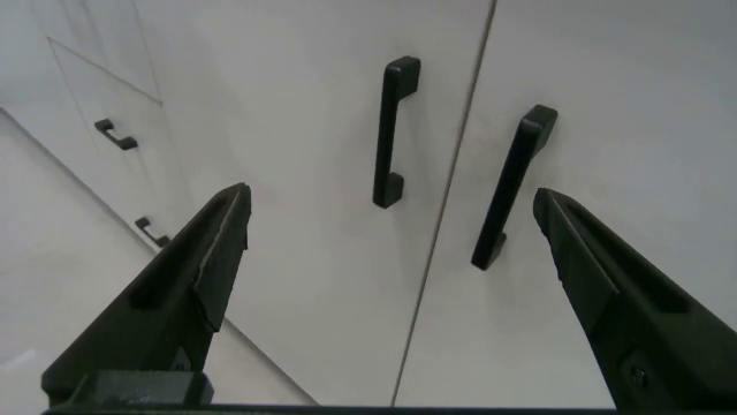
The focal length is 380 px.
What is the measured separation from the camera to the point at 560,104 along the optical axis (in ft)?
0.64

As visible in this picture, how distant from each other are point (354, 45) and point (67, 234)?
1.11 meters

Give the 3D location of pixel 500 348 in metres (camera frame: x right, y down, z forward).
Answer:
(0.111, 0.118, 0.307)

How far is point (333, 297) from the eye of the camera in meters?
0.42

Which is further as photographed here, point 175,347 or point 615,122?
point 615,122

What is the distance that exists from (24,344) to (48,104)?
1.726ft

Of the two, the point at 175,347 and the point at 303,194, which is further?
the point at 303,194

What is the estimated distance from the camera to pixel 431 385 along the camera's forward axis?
39.7cm

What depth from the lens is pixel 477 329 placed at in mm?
314

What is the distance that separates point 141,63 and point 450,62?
41.2 centimetres

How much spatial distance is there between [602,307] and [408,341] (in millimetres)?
318

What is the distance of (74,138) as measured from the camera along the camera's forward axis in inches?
33.91

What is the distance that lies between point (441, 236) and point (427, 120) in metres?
0.09

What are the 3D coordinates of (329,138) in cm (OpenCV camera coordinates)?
(-2.9, -5.4, 31.0)

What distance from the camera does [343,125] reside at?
0.29 m

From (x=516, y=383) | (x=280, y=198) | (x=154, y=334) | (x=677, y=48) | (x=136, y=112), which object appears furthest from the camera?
(x=136, y=112)

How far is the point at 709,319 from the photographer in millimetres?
73

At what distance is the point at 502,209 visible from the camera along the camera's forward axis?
0.724 ft

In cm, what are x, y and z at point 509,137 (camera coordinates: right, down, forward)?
(8.4, -3.9, 22.0)

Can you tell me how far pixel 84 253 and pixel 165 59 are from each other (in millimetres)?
787

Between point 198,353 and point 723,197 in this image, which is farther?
point 723,197

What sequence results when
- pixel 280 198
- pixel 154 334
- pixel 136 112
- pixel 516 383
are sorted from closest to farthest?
pixel 154 334, pixel 516 383, pixel 280 198, pixel 136 112

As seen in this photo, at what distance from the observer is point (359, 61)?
25.6 cm
